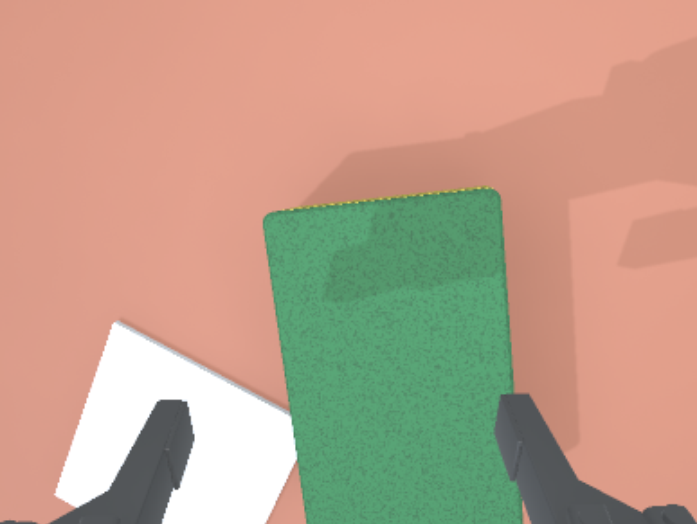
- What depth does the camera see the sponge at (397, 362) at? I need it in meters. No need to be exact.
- ~0.16 meters
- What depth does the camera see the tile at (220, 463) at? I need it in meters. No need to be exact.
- ~0.21 meters
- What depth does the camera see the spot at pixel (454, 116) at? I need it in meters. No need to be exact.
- ~0.17 meters
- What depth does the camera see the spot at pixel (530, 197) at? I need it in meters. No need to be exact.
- ~0.17 meters
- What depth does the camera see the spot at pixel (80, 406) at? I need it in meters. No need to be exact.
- ~0.22 meters
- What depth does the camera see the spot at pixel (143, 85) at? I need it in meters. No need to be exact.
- ~0.19 meters
